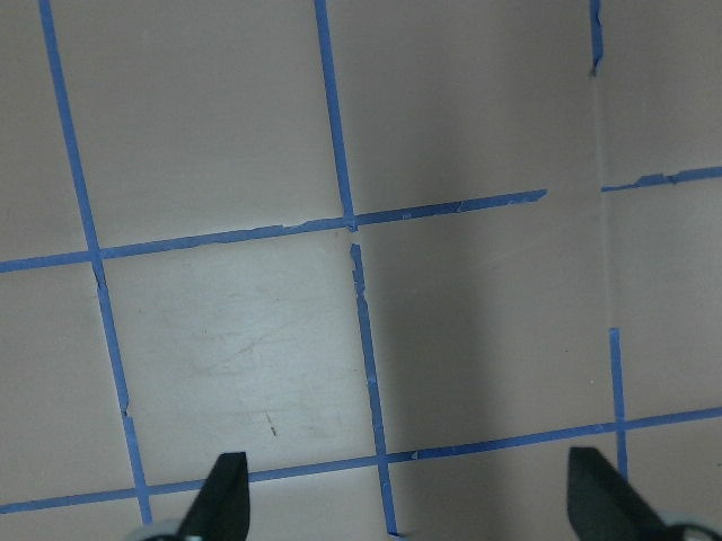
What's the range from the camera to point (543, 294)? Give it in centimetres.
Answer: 50.7 centimetres.
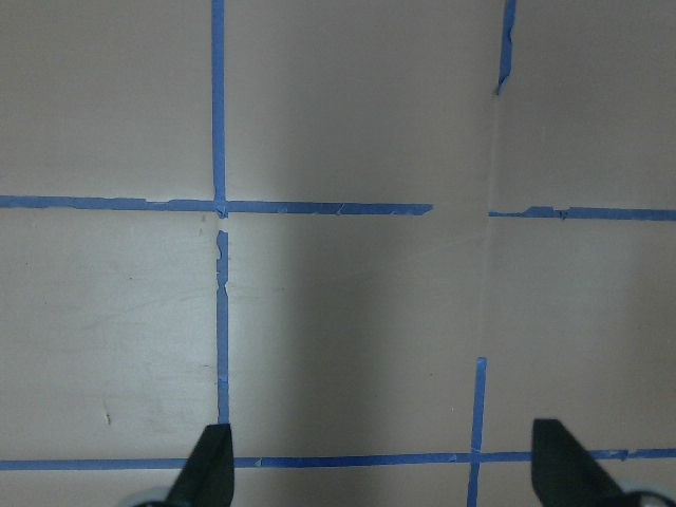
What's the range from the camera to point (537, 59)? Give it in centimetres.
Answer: 42.8 centimetres.
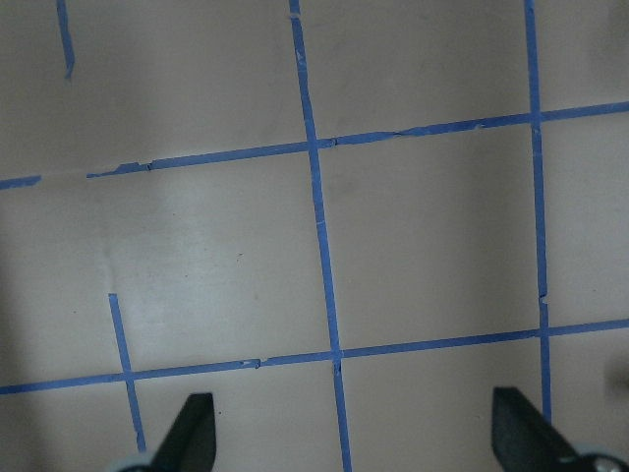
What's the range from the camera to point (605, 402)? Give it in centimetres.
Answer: 53.5 centimetres.
